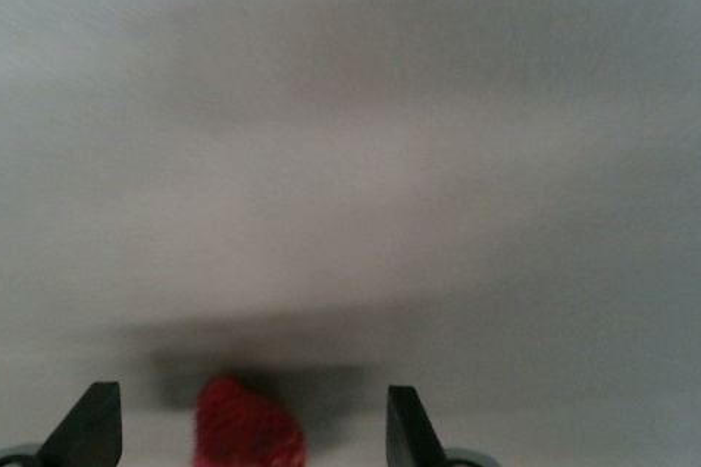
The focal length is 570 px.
left/right + up/down from the gripper's centerline to the strawberry
Left by 0 millimeters, then down by 3 millimeters

Give me the depth of the strawberry.
Options: 141 millimeters | 238 millimeters
141 millimeters

